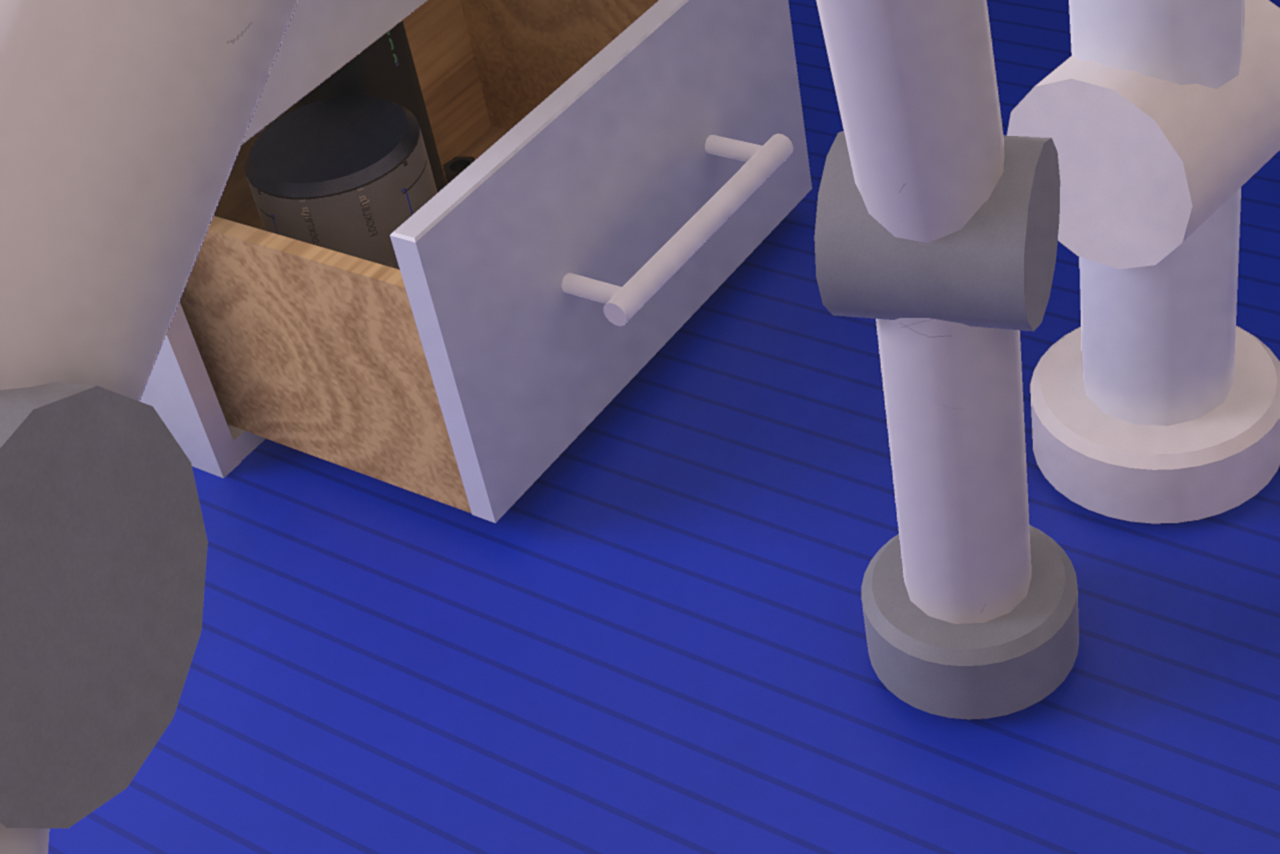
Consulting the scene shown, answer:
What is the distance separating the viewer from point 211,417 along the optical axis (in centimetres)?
84.2

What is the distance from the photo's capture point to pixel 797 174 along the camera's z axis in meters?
0.915

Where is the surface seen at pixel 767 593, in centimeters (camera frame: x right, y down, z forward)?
(4.8, 6.3, 75.2)

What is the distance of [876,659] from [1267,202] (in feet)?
1.077

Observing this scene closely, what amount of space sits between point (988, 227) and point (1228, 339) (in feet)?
0.653

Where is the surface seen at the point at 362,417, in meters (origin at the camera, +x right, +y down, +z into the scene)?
(-0.112, -0.004, 0.799)

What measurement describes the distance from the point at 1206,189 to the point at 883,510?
7.58 inches

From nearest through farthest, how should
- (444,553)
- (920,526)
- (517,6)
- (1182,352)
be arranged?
(920,526) < (1182,352) < (444,553) < (517,6)

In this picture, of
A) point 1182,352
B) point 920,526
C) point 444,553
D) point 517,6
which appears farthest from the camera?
point 517,6

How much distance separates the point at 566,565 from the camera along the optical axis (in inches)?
30.78

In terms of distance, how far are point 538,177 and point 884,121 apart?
0.783 ft

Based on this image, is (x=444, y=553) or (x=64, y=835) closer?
(x=64, y=835)

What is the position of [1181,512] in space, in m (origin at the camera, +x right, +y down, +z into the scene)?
(0.201, 0.032, 0.737)

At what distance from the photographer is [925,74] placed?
520mm

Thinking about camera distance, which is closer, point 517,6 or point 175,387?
point 175,387

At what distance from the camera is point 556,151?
75.5 cm

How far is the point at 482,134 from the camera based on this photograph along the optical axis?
1.014m

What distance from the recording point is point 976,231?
0.566 metres

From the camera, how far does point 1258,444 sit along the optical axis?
729 millimetres

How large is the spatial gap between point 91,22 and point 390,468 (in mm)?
562

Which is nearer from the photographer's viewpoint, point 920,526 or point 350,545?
point 920,526

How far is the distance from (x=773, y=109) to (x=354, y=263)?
0.758ft

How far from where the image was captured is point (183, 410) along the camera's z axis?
841 millimetres
